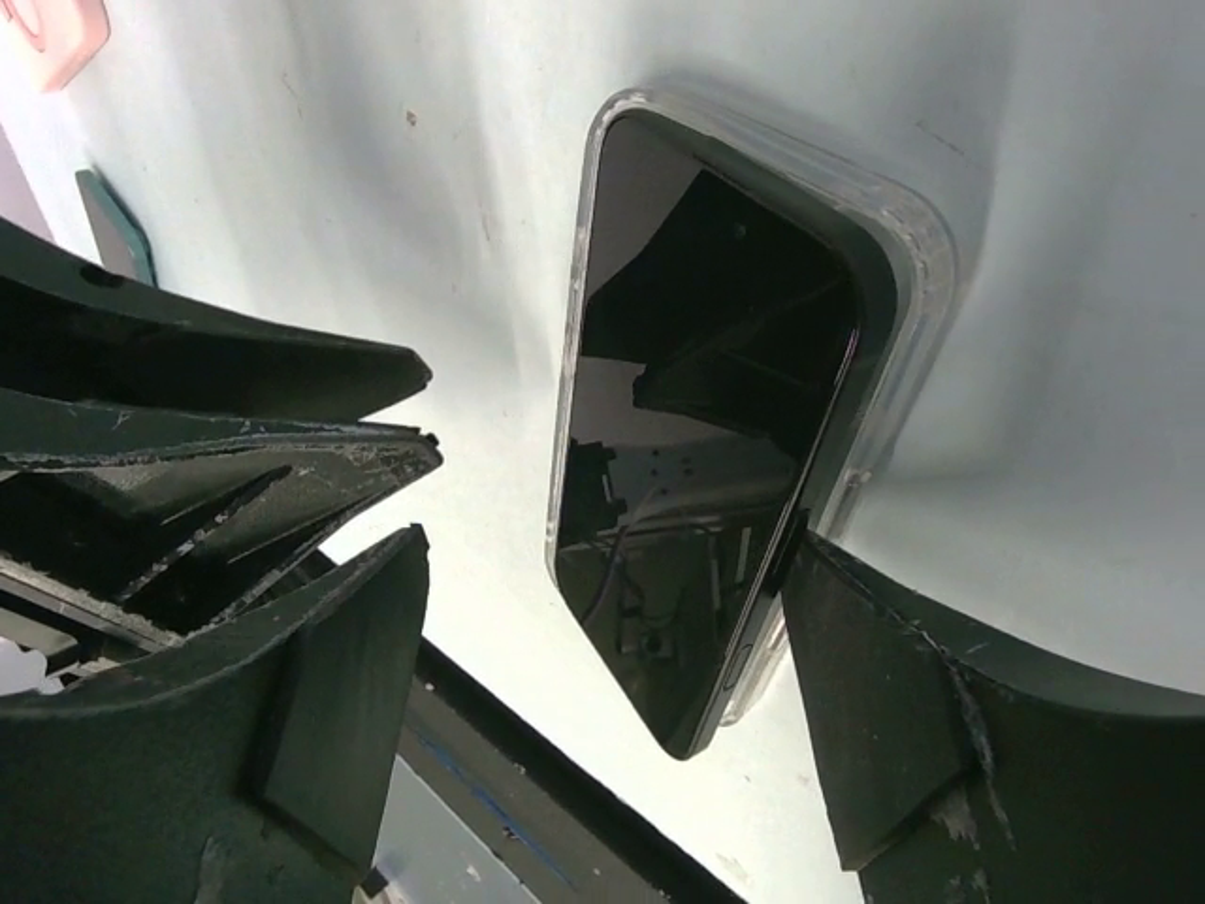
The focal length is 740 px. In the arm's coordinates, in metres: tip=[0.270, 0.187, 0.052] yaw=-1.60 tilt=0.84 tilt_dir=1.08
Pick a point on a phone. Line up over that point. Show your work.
Phone: pixel (735, 321)
Where the gripper would land: (665, 502)
Offset right in the picture: about 0.016 m
Offset up in the picture: about 0.045 m
Picture right, in the arm's axes = (cos(yaw), sin(yaw)) = (cos(-1.60), sin(-1.60)) = (-0.029, -1.000)
Picture up, in the arm's axes = (-sin(yaw), cos(yaw)) = (1.000, -0.029)
Move = offset right * picture right + offset up * picture up = 0.016 * (-0.029, -1.000) + 0.045 * (1.000, -0.029) = (0.045, -0.017) m
Goal = tip + move = (0.270, 0.187) + (0.045, -0.017) = (0.315, 0.170) m
Distance to move = sqrt(0.045^2 + (-0.017)^2) = 0.048 m
Lined up before moving (within 0.02 m)? 0.048 >= 0.02, so no
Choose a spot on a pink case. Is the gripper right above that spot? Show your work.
Pink case: pixel (57, 36)
Where the gripper would land: (665, 502)
Offset right in the picture: about -0.381 m
Offset up in the picture: about 0.083 m
Picture right, in the arm's axes = (cos(yaw), sin(yaw)) = (cos(-1.60), sin(-1.60)) = (-0.029, -1.000)
Picture up, in the arm's axes = (-sin(yaw), cos(yaw)) = (1.000, -0.029)
Move = offset right * picture right + offset up * picture up = -0.381 * (-0.029, -1.000) + 0.083 * (1.000, -0.029) = (0.094, 0.379) m
Goal = tip + move = (0.270, 0.187) + (0.094, 0.379) = (0.364, 0.566) m
Distance to move = sqrt(0.094^2 + 0.379^2) = 0.390 m
Lined up (within 0.02 m)? 0.390 >= 0.02, so no
